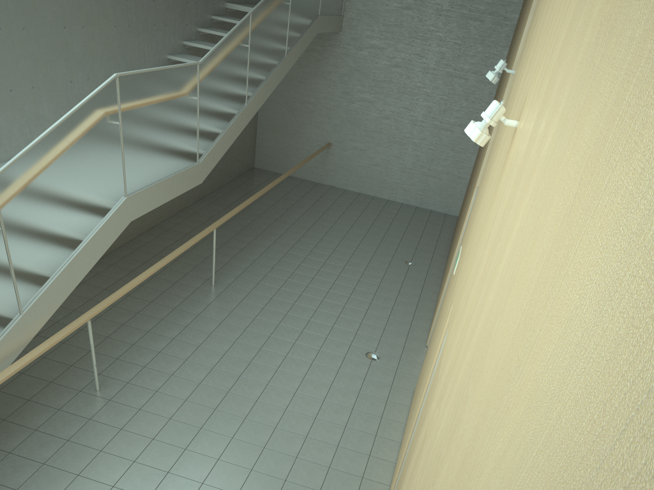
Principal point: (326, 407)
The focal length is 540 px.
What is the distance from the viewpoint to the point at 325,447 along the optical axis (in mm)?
5266

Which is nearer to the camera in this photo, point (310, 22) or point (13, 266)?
point (13, 266)

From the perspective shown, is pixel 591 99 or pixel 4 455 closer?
pixel 591 99

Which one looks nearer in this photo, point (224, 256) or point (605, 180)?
point (605, 180)

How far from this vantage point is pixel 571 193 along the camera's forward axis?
33.8 inches

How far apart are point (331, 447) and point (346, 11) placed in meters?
9.21

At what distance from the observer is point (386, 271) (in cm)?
882

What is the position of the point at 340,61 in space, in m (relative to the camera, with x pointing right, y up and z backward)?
(0.27, 6.79, -10.64)

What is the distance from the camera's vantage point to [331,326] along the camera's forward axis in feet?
23.4

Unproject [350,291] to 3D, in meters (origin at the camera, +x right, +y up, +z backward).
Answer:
(0.36, 1.72, -8.04)

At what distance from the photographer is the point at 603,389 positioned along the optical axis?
0.48m

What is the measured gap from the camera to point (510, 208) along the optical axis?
1.68 meters

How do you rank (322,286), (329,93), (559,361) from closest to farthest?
(559,361) < (322,286) < (329,93)

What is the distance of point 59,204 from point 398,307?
15.6ft

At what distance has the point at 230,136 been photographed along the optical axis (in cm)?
695

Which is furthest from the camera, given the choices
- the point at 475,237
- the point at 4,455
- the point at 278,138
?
the point at 278,138

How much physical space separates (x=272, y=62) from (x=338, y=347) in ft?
14.1

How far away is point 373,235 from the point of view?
10.0m

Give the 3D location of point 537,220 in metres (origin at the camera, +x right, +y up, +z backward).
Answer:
(0.43, 0.38, -1.11)

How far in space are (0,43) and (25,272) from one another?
8.99ft

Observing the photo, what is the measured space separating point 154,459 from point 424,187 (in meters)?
9.22

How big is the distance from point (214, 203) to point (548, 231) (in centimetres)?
1007

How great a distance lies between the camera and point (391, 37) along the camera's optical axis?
33.5ft
